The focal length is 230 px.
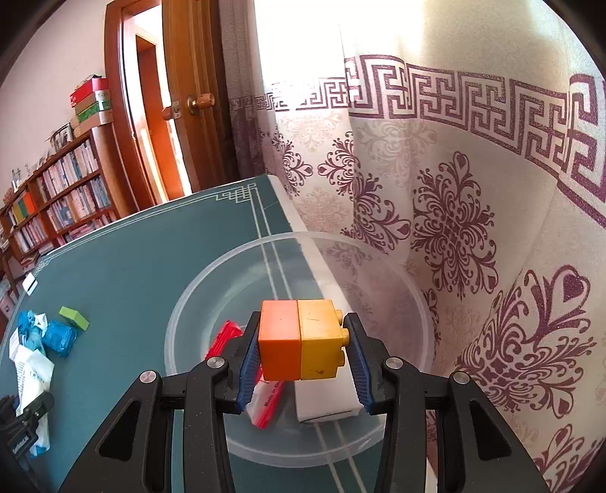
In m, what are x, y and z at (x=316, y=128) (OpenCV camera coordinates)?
(0.019, -0.186, 0.302)

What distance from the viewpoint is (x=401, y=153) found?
0.498 feet

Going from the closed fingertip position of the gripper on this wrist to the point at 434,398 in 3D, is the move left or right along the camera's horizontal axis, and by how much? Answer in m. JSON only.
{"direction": "right", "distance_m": 0.045}

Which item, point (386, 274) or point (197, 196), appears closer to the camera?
point (386, 274)

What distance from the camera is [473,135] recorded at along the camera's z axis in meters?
0.121

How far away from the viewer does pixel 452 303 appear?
0.655ft

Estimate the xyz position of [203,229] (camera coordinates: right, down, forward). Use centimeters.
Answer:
(-16.4, -4.5, 35.6)

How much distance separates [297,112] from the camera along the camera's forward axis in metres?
0.291

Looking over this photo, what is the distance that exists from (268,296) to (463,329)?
7.90 inches

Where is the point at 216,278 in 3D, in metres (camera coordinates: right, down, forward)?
(-0.092, 0.023, 0.234)

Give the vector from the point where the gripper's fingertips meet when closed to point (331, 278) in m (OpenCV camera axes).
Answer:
(0.030, -0.013, 0.127)

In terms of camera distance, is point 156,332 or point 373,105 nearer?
point 373,105

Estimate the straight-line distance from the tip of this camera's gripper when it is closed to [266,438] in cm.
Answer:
10.6

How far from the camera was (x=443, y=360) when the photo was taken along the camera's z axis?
0.673ft

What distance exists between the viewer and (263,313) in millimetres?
111

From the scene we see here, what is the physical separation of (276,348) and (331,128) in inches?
12.21

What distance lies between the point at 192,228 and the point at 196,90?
56.8 cm

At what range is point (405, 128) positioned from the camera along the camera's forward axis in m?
0.143

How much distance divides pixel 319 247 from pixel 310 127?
180 mm

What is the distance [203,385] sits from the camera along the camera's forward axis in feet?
0.207

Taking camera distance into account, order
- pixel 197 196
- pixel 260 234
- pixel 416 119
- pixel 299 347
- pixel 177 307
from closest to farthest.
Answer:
pixel 299 347 < pixel 416 119 < pixel 177 307 < pixel 260 234 < pixel 197 196

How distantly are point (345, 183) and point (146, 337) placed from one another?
355 millimetres

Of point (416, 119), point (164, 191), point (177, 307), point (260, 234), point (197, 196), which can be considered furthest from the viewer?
point (164, 191)

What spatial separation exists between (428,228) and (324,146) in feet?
0.639

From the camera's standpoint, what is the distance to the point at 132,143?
1.048 m

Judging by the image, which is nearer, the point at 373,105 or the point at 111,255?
the point at 373,105

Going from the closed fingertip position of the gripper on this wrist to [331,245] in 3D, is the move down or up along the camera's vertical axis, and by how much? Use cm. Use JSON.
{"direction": "up", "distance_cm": 4.9}
